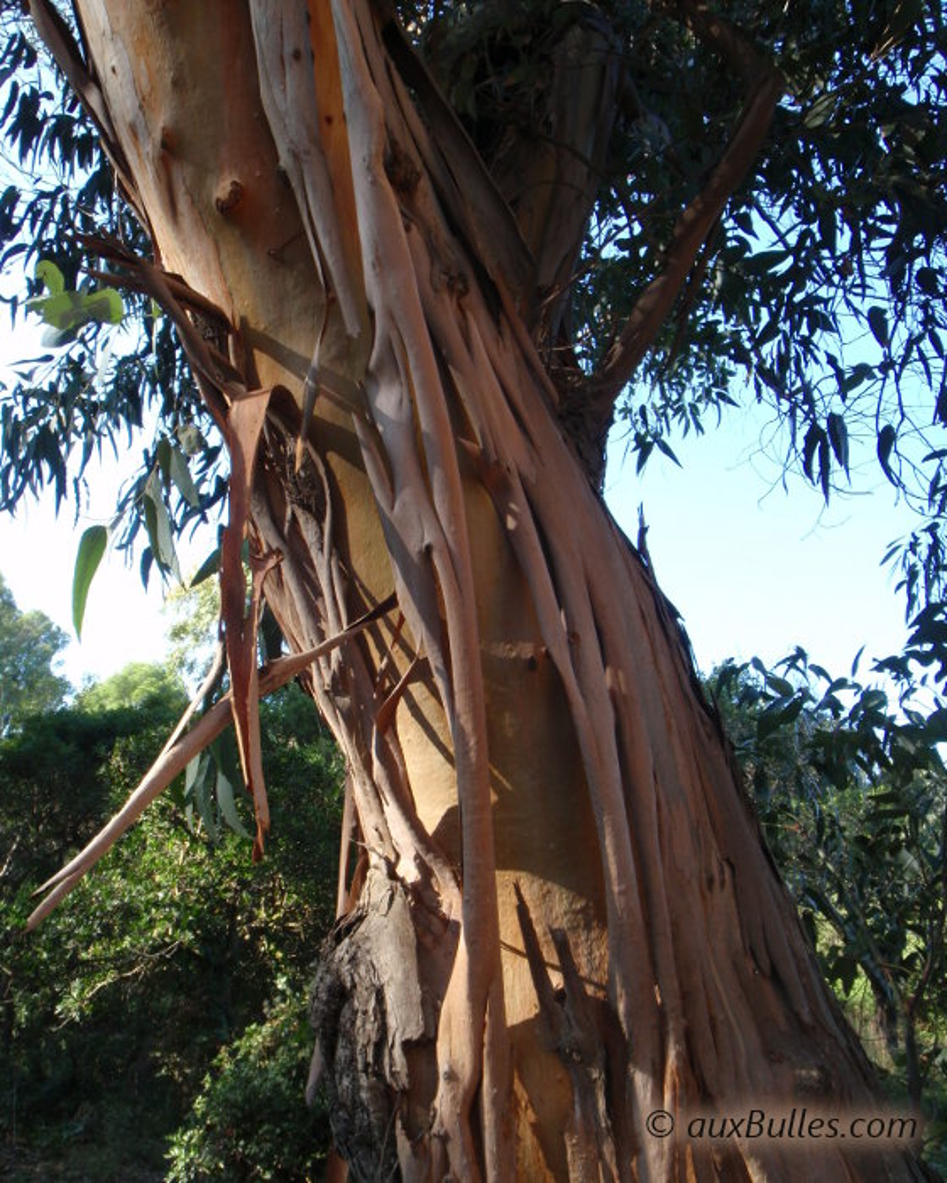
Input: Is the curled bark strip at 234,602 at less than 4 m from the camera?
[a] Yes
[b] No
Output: a
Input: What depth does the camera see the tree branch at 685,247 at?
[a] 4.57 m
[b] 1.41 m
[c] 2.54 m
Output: c
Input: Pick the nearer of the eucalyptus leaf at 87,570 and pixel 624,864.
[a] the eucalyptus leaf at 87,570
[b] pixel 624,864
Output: b
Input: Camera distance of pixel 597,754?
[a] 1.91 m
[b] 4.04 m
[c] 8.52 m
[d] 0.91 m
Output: a
